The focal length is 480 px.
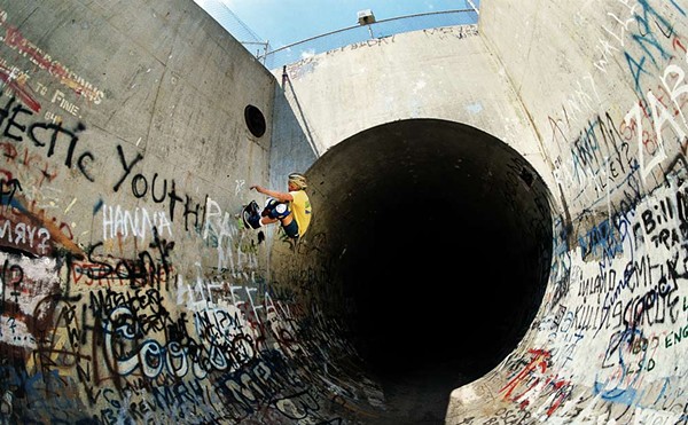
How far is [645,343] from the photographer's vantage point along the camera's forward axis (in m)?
4.14

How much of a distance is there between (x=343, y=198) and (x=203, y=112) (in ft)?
11.3

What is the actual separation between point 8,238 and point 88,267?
0.82m

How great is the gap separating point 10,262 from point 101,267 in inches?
36.6

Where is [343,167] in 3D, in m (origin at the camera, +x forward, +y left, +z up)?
(8.62, 0.01, 0.80)

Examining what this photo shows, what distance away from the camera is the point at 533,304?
796 cm

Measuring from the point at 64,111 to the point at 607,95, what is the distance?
5409 mm

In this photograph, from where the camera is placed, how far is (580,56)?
542 centimetres

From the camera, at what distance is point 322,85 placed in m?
8.61

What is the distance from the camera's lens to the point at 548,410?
16.7ft

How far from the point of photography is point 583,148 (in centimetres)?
580

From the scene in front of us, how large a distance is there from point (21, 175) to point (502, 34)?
6793 mm

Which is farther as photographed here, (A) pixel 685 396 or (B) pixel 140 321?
(B) pixel 140 321

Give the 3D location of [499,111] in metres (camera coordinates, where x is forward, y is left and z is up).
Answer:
(7.64, -2.47, 1.60)

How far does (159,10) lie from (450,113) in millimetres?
4483

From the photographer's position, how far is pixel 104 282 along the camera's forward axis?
4602 millimetres

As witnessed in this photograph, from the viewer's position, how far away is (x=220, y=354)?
5.63 meters

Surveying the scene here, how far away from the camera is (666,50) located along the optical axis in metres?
3.85

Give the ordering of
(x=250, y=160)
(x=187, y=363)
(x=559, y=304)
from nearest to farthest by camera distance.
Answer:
(x=187, y=363) → (x=559, y=304) → (x=250, y=160)

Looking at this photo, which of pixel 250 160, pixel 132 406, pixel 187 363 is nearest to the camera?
pixel 132 406

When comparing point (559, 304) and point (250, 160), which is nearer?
point (559, 304)

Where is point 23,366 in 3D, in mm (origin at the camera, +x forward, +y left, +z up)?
(3562, 2373, -1138)

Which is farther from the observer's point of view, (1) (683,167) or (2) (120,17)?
(2) (120,17)
